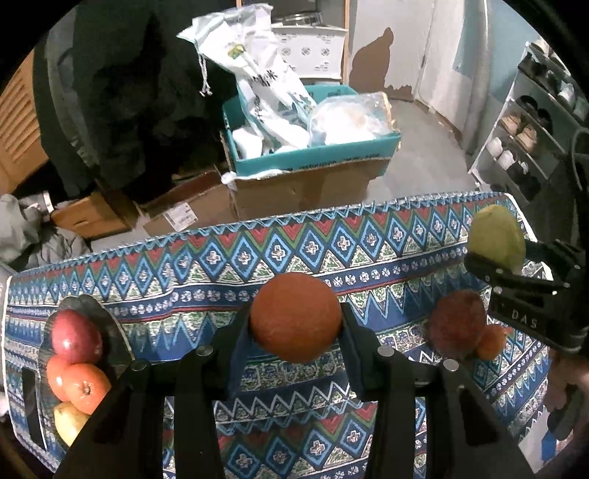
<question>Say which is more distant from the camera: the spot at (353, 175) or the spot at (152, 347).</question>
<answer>the spot at (353, 175)</answer>
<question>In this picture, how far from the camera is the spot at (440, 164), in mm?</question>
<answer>approximately 957 millimeters</answer>
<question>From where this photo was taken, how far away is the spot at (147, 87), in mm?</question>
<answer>approximately 317 millimeters</answer>
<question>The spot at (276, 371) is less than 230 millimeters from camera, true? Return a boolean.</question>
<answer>true</answer>
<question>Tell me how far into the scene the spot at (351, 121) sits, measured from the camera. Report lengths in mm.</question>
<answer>approximately 416 millimeters</answer>
